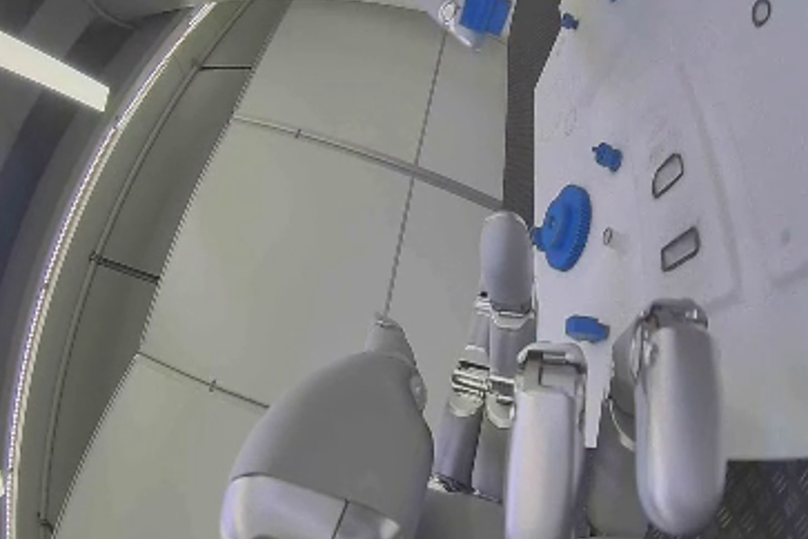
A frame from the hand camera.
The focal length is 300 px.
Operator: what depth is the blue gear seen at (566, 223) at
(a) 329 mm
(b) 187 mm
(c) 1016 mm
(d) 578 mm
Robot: b
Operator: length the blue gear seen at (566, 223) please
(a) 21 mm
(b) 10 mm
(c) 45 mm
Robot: c
